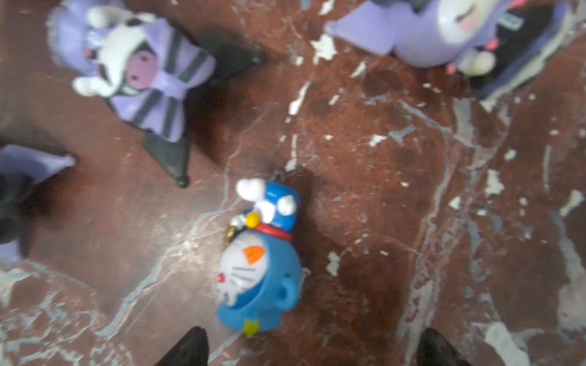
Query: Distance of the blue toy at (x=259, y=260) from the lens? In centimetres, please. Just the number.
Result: 8.5
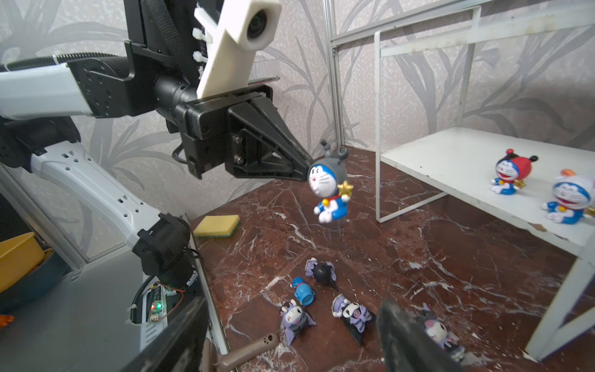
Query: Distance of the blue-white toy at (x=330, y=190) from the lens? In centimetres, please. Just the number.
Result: 14.8
